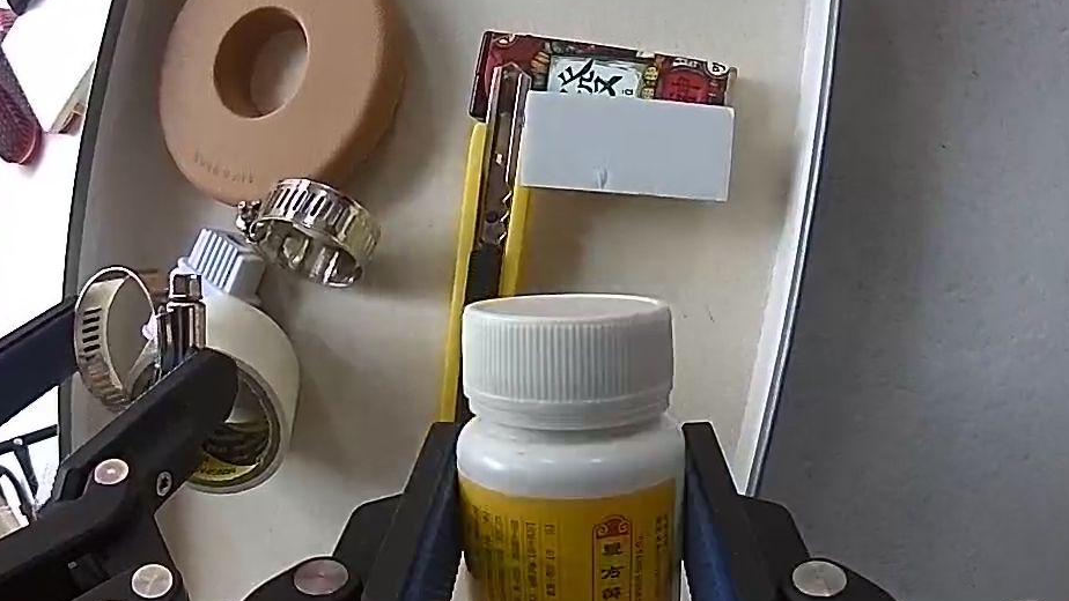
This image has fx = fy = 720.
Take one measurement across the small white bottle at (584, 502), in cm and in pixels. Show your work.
Real size: about 3.1 cm
Endpoints: (461, 502), (680, 502)
Size in pixels = 680 - 461 = 219 px
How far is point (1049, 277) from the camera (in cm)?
17.5
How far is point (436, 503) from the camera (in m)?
0.09
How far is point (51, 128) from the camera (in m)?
0.63
